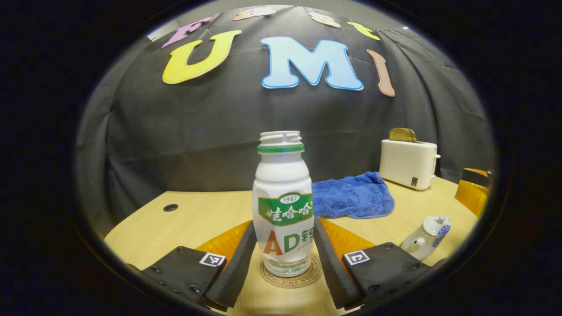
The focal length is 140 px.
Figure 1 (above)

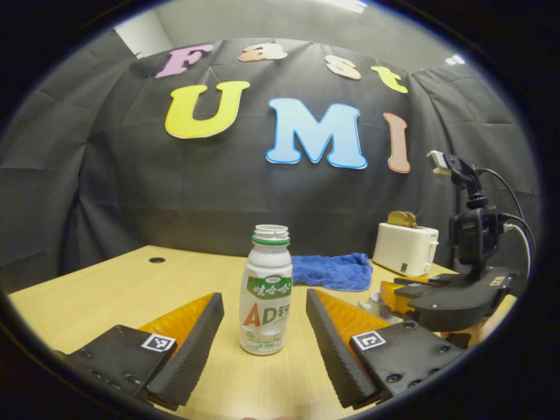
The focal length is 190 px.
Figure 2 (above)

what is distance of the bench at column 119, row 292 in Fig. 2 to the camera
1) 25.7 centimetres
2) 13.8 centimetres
1
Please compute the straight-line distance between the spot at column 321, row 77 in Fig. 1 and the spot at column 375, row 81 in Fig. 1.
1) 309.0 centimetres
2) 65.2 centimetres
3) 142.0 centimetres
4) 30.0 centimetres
4
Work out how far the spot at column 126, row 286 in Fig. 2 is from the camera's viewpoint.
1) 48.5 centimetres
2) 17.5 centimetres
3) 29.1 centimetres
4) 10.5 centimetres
3
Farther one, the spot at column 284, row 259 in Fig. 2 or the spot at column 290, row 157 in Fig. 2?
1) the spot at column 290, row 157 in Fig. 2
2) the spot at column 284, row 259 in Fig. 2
1
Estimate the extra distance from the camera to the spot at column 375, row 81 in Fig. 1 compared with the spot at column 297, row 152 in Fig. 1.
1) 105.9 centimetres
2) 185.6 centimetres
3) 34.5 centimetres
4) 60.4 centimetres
3
